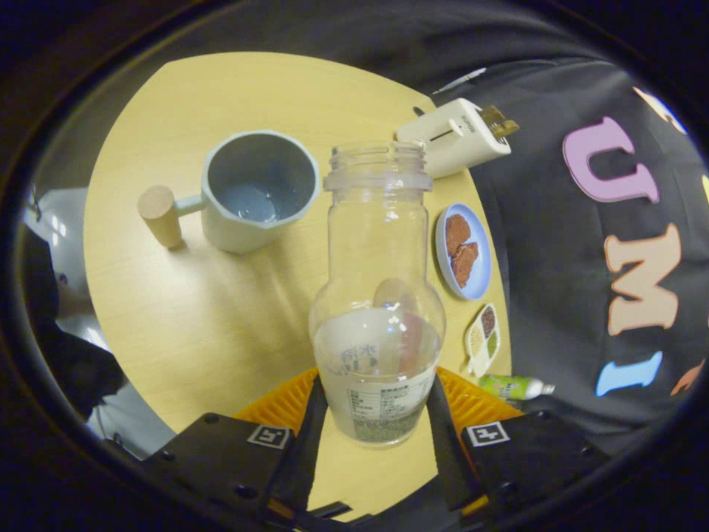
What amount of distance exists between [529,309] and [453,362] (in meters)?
0.51

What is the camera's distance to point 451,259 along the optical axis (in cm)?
42.0

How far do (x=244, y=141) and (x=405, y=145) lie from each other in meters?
0.14

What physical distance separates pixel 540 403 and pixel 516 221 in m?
0.85

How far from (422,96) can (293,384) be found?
2.674 ft

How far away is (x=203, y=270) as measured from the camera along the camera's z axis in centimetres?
22.0

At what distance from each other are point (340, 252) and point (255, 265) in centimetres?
18.8

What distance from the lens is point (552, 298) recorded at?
0.60 m

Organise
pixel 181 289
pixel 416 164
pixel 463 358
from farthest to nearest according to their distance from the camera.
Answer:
1. pixel 463 358
2. pixel 181 289
3. pixel 416 164

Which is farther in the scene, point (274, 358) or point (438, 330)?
point (274, 358)

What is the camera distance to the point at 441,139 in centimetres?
33.4

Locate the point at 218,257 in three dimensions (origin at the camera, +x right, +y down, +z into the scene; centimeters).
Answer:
(-14.6, -1.2, 22.9)

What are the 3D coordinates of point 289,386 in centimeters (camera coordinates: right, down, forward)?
(-3.8, 7.6, 11.6)

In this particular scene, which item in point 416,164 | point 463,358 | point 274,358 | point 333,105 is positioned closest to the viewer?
point 416,164

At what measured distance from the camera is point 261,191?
25.1 cm

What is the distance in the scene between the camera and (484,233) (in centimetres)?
48.8

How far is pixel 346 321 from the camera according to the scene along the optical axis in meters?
0.09

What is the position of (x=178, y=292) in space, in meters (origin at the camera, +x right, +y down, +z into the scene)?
(-0.186, 0.028, 0.203)

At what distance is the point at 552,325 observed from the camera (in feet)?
1.97

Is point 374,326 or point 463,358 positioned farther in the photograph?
point 463,358

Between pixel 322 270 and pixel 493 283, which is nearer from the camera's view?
pixel 322 270

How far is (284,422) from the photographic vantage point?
0.08 meters

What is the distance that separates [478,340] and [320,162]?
1.592ft
